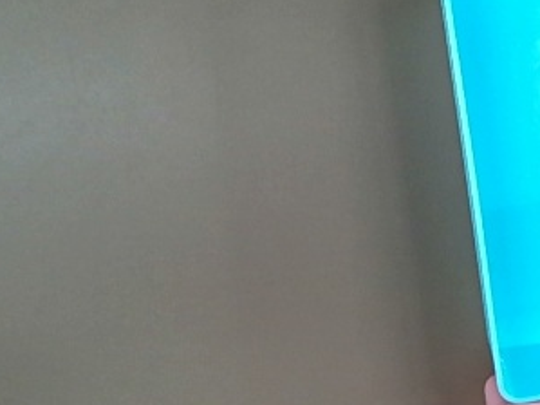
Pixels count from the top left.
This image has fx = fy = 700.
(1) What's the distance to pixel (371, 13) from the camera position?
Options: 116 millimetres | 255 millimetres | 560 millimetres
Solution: 560 millimetres
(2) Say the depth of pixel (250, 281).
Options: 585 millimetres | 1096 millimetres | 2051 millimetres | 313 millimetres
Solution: 585 millimetres
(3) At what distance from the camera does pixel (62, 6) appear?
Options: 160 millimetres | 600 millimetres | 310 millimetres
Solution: 600 millimetres
